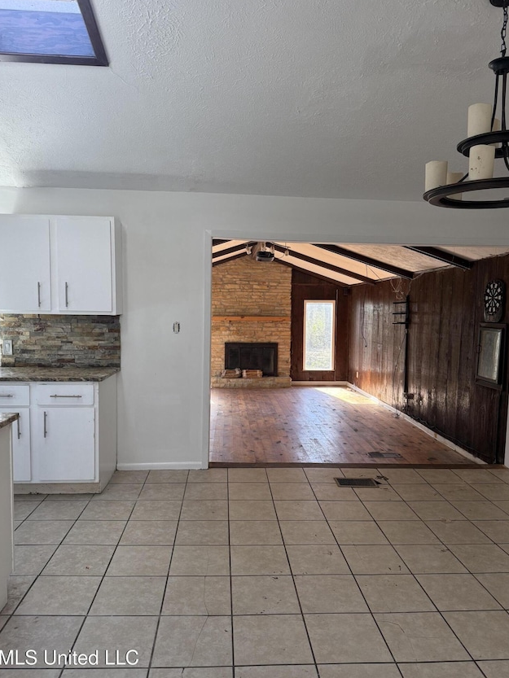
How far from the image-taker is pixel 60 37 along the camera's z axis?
2.00m

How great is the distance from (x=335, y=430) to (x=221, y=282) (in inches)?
196

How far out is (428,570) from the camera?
2.49 m

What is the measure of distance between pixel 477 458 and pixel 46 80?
5.00 metres

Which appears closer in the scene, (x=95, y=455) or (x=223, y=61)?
(x=223, y=61)

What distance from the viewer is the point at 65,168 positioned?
3329 mm

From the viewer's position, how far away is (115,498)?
337cm

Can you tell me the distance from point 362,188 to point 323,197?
0.38 metres

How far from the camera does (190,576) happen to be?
7.85ft

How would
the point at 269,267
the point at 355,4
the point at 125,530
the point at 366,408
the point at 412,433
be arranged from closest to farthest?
the point at 355,4 < the point at 125,530 < the point at 412,433 < the point at 366,408 < the point at 269,267

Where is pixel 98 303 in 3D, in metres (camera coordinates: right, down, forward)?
(-1.20, -0.28, 3.59)

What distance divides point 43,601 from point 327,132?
2.84m

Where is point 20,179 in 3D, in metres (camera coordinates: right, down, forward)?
(-1.79, -1.22, 3.56)

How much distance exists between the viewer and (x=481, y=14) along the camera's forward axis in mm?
1684

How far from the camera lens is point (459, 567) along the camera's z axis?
2523mm

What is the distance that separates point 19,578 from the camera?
236 centimetres

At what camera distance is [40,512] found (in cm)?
312

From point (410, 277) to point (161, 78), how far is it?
545 cm

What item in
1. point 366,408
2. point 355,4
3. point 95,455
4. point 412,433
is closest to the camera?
point 355,4

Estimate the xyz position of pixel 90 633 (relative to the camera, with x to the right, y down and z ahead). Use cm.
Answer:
(-70, 126, 197)

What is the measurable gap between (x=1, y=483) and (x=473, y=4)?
2.69 metres

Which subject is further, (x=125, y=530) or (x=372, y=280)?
(x=372, y=280)

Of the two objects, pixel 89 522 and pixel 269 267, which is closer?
pixel 89 522
